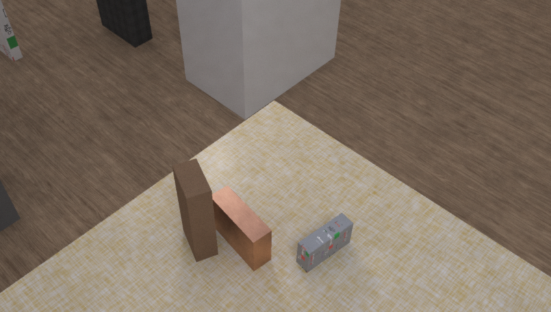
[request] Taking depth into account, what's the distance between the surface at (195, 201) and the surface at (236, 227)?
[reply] approximately 9.1 cm
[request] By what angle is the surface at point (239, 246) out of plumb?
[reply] approximately 0°
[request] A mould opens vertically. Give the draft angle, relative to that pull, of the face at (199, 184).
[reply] approximately 90°
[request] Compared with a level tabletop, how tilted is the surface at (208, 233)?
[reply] approximately 90°
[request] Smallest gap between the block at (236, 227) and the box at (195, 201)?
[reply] approximately 1.1 cm
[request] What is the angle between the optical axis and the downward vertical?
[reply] approximately 43°
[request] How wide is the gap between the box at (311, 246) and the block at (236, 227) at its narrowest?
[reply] approximately 3.9 cm
